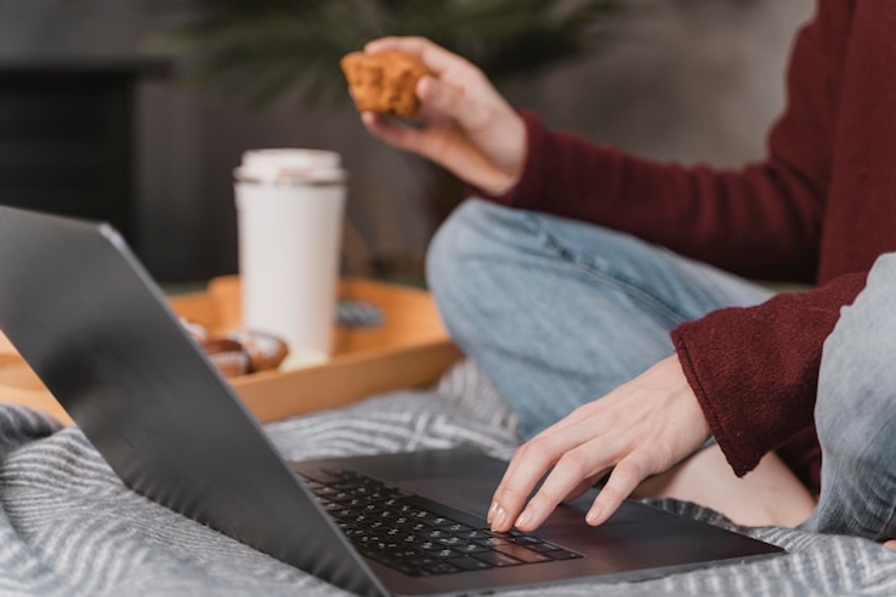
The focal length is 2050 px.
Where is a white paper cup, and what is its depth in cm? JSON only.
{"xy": [292, 246], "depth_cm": 182.7}
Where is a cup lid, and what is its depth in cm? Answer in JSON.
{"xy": [291, 165], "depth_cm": 182.9}
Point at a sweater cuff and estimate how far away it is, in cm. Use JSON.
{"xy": [528, 168], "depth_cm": 154.5}
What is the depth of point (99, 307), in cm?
103.7
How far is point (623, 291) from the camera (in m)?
1.47
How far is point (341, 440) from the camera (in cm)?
145.1
